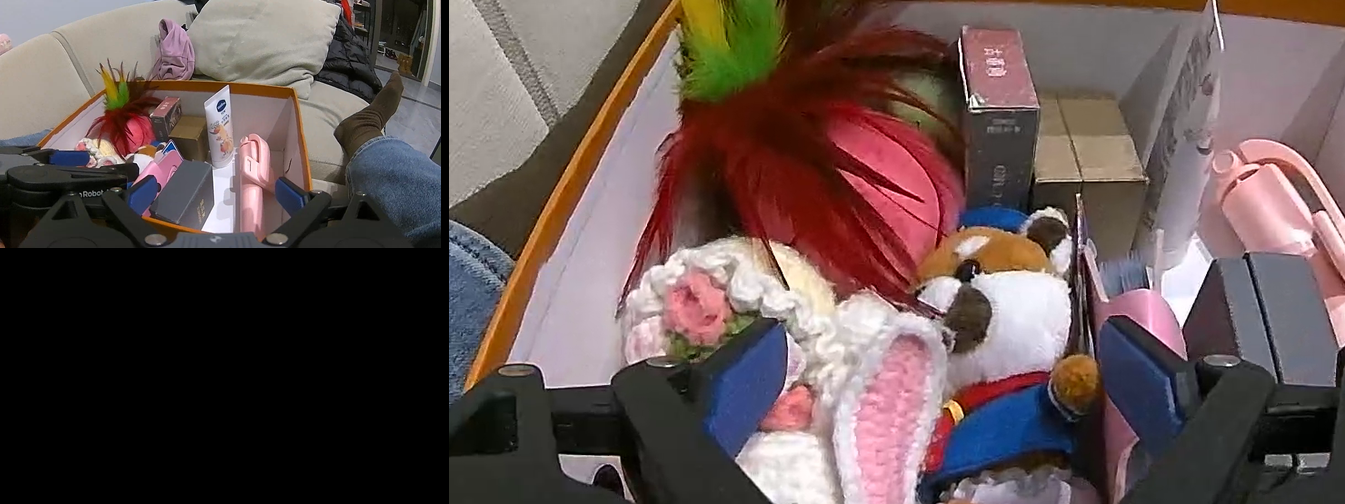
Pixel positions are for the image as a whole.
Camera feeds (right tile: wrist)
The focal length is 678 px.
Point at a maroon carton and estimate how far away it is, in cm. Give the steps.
Pixel: (997, 116)
Edge pixels: (963, 119), (1040, 115)
Size in the image = sqrt((1040 - 963)**2 + (119 - 115)**2) = 77 px
True size ~ 2.5 cm
Distance = focal length * true size / size in the image = 678 * 2.5 / 77 = 22.0 cm
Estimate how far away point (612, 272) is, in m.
0.165
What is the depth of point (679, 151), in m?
0.215
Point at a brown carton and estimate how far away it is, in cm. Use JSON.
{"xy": [1087, 143], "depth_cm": 25.4}
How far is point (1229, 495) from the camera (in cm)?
6.8
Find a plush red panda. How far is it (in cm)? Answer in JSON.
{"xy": [997, 306], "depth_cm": 18.3}
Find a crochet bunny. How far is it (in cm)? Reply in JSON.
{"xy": [871, 379], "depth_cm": 15.7}
